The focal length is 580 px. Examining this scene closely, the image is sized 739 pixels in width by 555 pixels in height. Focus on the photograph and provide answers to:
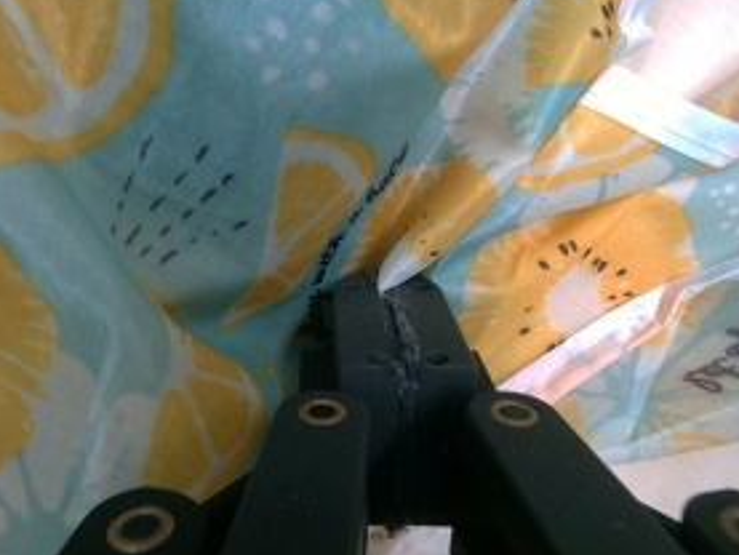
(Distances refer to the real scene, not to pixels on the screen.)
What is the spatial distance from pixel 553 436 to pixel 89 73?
8.2cm

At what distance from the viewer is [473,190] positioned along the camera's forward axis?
0.096m

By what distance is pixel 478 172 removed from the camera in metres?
0.096

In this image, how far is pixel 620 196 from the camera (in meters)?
0.110

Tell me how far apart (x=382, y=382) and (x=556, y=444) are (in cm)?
2.4

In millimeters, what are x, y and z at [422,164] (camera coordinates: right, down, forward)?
(9, -19, 99)

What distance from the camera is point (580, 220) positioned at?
112 mm

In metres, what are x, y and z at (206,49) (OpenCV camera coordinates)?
(-0.029, -0.041, 0.102)

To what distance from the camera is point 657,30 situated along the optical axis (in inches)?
3.99

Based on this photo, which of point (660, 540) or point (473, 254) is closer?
point (660, 540)

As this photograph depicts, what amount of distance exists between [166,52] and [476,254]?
6.5 cm

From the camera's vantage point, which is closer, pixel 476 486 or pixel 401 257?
pixel 476 486

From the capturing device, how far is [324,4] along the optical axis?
0.086 meters

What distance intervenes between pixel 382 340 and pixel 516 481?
3.1cm

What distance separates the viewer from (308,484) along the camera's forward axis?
6.0 centimetres

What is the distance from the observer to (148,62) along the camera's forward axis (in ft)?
0.288

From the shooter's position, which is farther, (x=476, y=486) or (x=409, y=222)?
(x=409, y=222)
